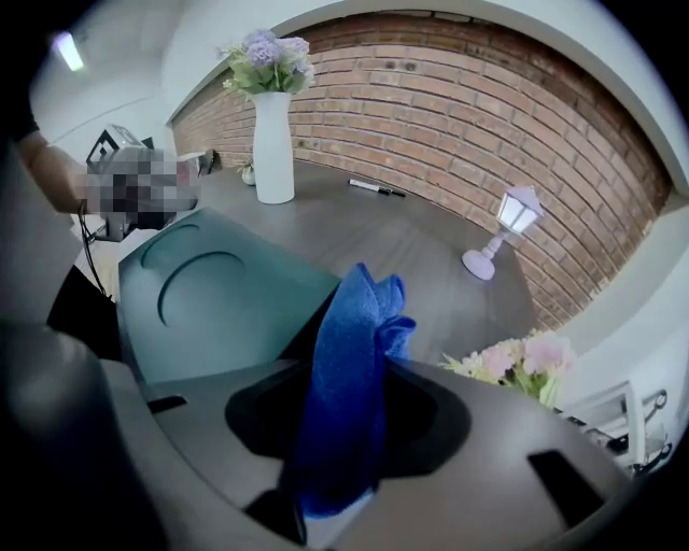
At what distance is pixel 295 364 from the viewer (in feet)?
0.251

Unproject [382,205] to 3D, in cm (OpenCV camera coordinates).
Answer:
(9.4, -19.5, 42.0)

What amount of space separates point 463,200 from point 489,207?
91mm

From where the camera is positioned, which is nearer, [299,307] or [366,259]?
[299,307]

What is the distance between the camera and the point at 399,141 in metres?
0.457

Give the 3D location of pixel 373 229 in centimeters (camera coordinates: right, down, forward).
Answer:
(5.0, -9.4, 32.0)

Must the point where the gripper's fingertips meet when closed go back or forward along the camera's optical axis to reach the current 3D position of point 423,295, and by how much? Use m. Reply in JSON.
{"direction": "forward", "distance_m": 0.112}

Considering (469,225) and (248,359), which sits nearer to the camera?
(248,359)

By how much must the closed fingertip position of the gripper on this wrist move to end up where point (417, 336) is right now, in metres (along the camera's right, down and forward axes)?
(0.086, 0.016, 0.067)

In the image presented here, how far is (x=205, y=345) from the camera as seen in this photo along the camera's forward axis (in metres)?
0.075

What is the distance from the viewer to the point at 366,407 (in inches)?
2.49

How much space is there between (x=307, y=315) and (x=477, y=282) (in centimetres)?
31.0

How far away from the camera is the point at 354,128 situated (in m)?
0.503

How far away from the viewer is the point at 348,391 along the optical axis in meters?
0.066

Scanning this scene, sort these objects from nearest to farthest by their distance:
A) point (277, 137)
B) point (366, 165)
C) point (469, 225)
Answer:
point (277, 137)
point (469, 225)
point (366, 165)

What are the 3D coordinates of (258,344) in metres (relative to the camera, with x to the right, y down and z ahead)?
(-0.052, 0.040, 0.084)

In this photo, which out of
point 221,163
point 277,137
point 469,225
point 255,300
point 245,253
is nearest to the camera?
point 255,300

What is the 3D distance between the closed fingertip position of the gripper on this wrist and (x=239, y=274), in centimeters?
9.6

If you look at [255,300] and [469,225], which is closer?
[255,300]

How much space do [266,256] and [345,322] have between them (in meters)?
0.091

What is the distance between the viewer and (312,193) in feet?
1.354

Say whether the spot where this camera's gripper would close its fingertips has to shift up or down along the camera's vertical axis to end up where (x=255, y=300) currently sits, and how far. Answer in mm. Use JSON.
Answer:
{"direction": "up", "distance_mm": 36}

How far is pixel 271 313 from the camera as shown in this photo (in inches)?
3.89

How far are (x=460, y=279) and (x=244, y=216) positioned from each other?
1.434 feet

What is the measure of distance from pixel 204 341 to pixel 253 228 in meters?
0.250

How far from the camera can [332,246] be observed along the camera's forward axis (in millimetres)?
263

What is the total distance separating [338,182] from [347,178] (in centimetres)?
7.7
